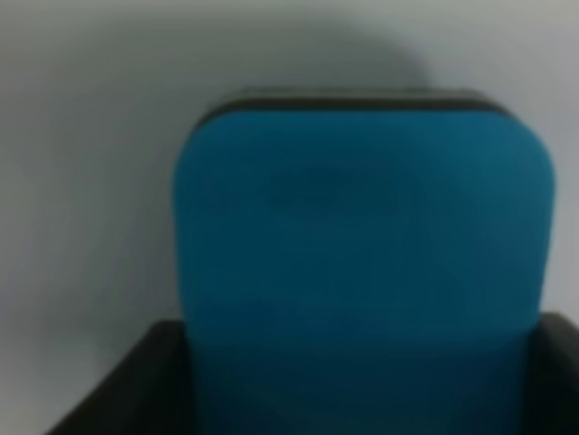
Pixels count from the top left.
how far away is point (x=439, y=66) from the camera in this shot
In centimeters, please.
about 14.9 cm
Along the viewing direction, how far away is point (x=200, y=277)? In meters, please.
about 0.114 m
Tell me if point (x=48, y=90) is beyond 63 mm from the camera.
yes
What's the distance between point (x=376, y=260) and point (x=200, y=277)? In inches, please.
about 1.0 in
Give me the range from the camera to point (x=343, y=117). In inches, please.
about 4.3 in
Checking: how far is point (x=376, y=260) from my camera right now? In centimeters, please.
about 11.3 cm
